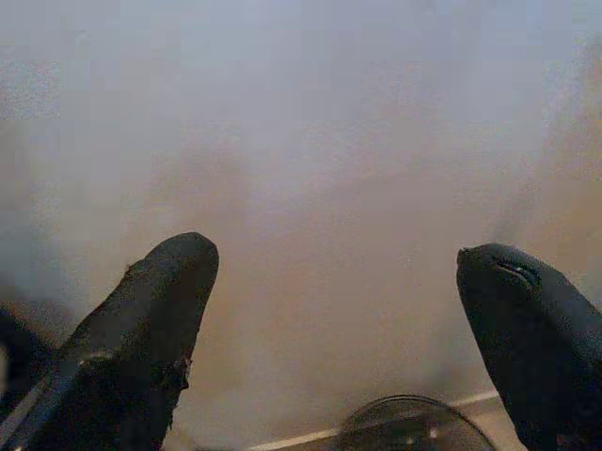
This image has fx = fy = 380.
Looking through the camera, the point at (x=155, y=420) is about 7.0 centimeters away.
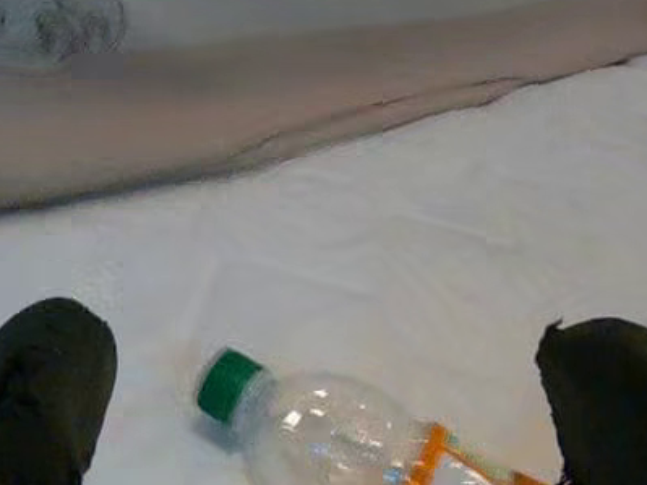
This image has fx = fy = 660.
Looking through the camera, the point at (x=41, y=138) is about 35.4 centimeters away.
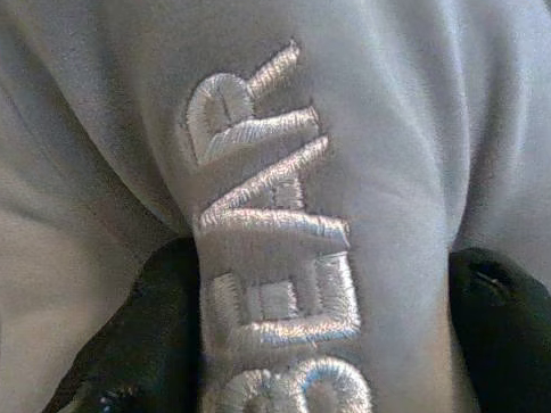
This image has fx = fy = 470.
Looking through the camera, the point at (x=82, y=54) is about 9.0 centimeters away.
